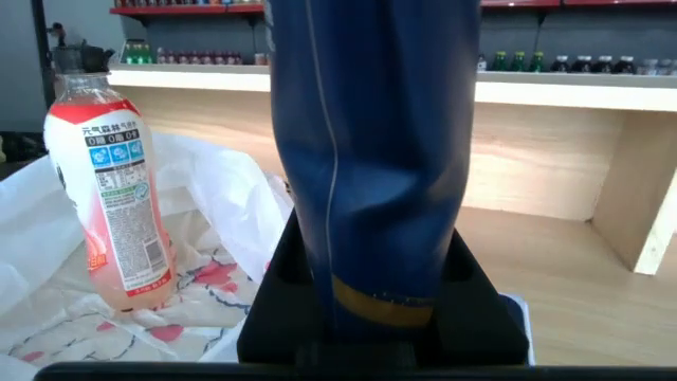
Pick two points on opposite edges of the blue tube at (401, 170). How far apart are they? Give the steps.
Actual span ≈ 3.0 cm
Opposite edges: (286, 170), (467, 170)
Span in the image = 467 − 286 = 181 px
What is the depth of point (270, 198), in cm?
32.1
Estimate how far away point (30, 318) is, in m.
0.272
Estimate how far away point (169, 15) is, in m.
1.687
